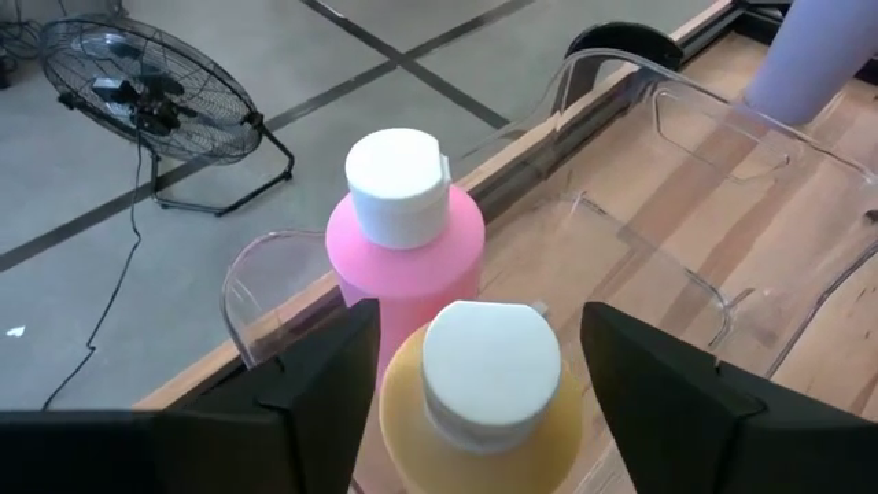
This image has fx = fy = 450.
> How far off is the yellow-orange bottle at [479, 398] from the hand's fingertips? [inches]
1.2 inches
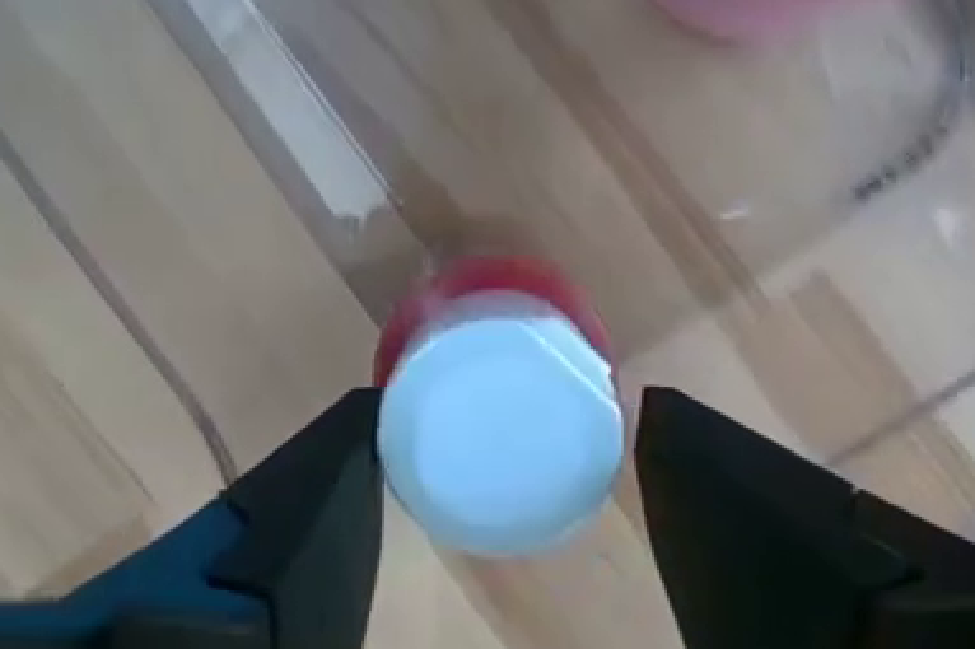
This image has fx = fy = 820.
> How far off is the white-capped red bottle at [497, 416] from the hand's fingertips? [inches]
0.9 inches
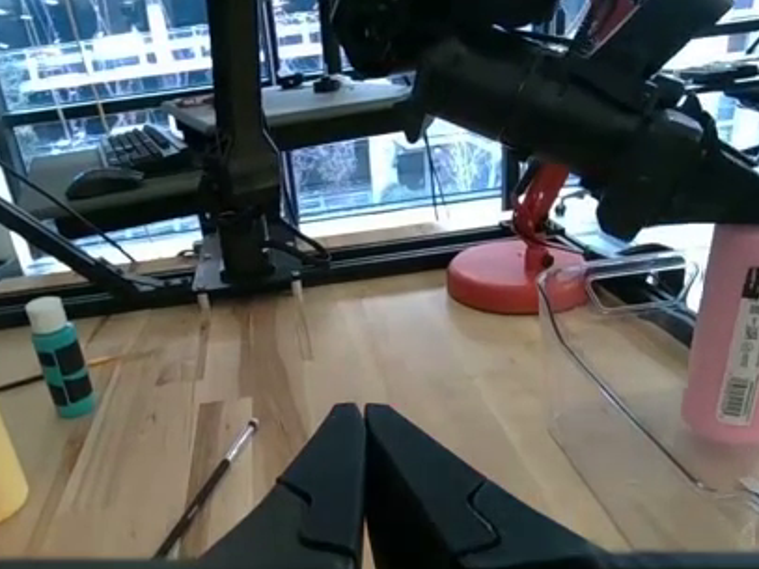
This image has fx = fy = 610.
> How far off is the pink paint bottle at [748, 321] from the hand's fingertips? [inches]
13.1 inches
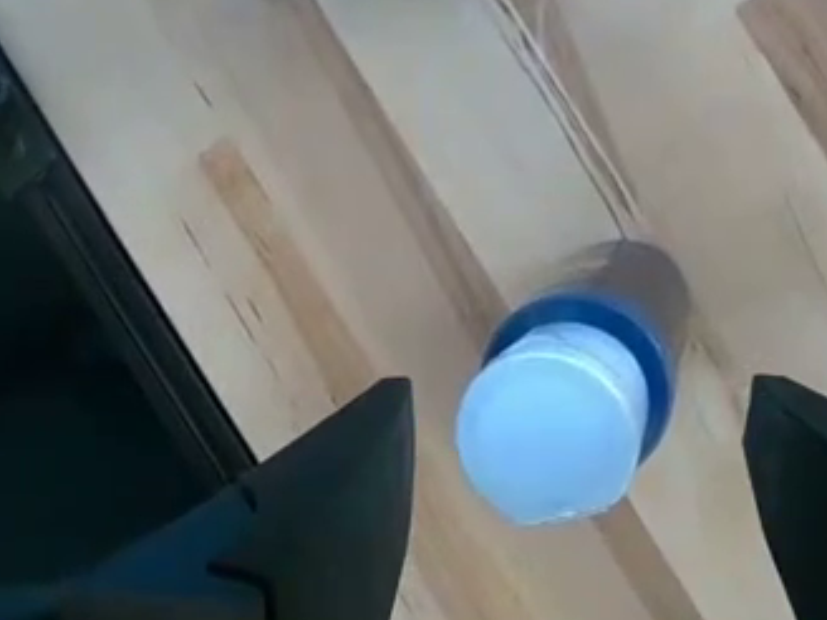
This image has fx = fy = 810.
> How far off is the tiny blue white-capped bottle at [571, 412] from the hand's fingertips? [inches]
0.3 inches
